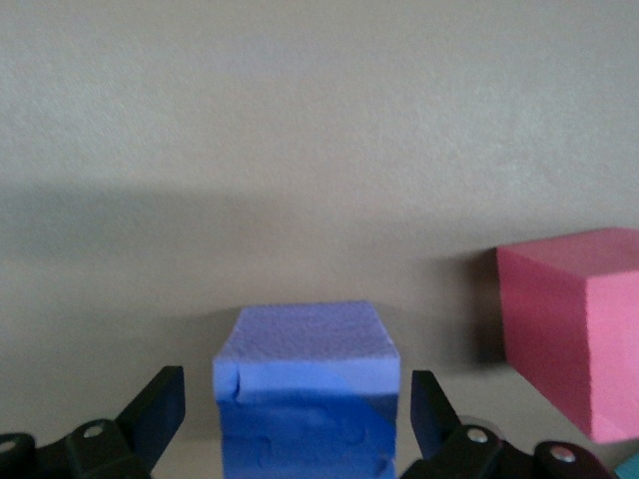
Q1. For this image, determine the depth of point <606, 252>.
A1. Close to 14.2 cm.

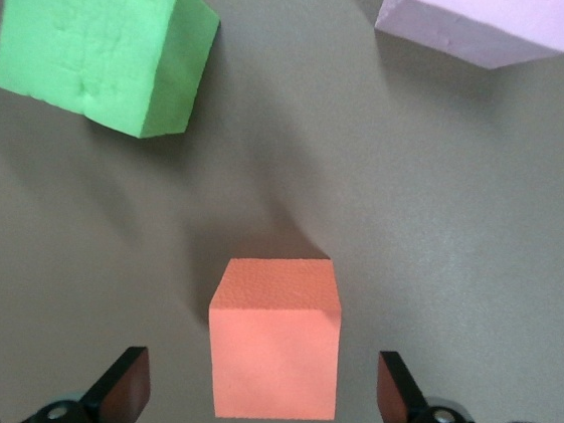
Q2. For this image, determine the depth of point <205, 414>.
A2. Close to 25.9 cm.

